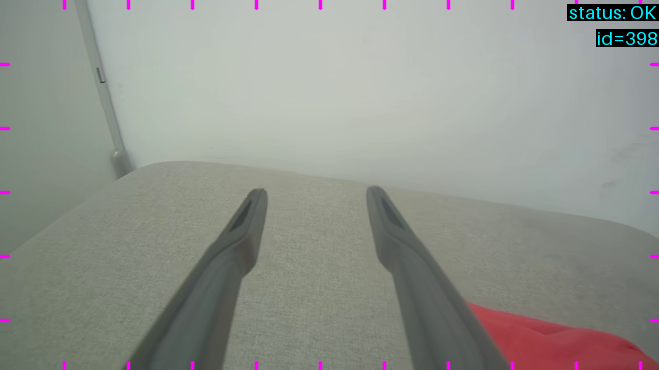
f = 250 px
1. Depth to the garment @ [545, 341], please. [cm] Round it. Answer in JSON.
{"estimate_cm": 22}
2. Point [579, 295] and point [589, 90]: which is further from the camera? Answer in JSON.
{"estimate": "point [589, 90]"}
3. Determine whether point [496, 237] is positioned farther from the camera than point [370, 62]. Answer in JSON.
{"estimate": false}
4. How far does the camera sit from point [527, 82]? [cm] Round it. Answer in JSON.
{"estimate_cm": 56}
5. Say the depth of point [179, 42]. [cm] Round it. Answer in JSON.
{"estimate_cm": 59}
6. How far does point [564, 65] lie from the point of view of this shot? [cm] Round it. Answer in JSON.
{"estimate_cm": 54}
